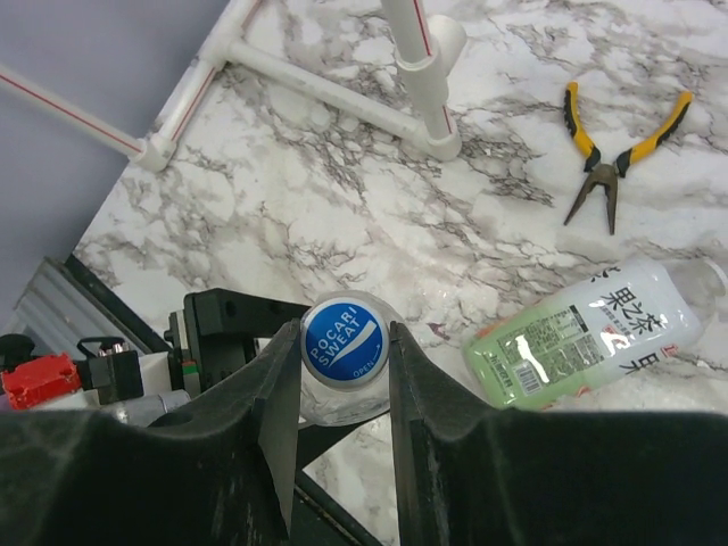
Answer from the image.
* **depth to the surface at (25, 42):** 0.522 m.
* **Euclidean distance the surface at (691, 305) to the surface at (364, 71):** 0.433 m.
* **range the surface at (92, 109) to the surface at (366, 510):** 0.634 m.
